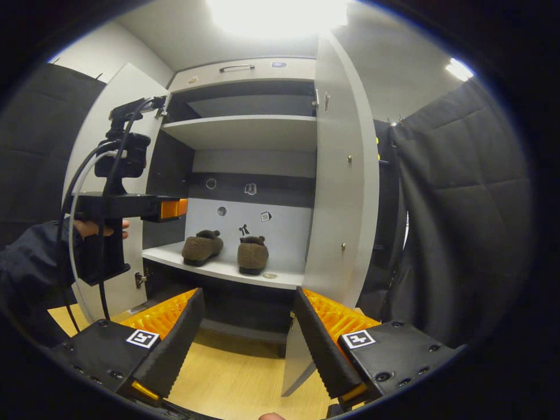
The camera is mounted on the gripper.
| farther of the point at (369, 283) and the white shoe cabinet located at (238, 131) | The point at (369, 283). |
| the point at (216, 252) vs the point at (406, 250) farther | The point at (406, 250). |
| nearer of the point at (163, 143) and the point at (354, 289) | The point at (354, 289). |
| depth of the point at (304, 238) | 68.4 centimetres. |
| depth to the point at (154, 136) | 43.8 centimetres. |
